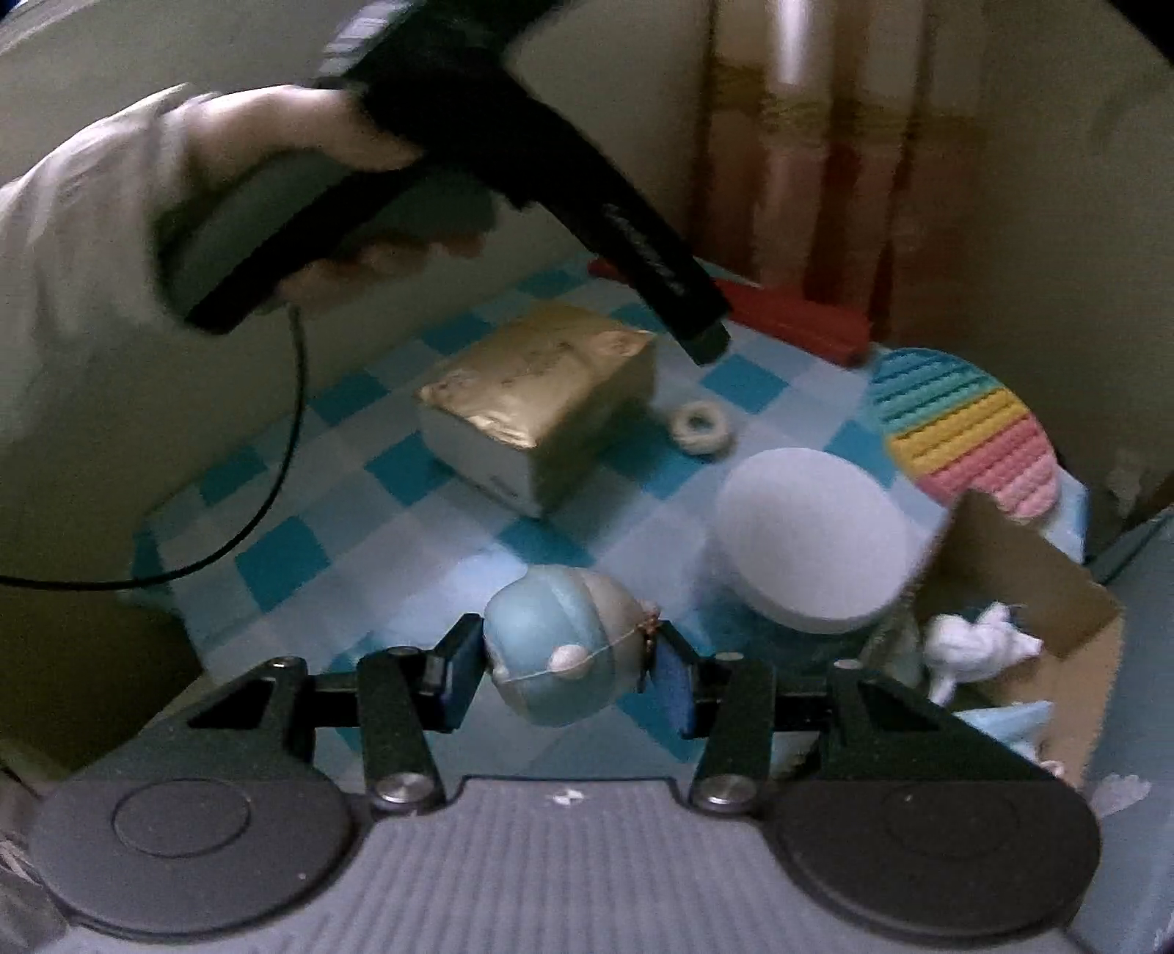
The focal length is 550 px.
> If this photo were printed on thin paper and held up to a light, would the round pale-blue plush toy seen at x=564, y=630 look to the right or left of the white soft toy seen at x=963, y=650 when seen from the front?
left
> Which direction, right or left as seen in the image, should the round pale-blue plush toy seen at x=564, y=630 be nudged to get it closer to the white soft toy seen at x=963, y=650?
right
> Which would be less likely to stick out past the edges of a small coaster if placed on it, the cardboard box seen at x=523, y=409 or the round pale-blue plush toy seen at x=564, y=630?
the round pale-blue plush toy
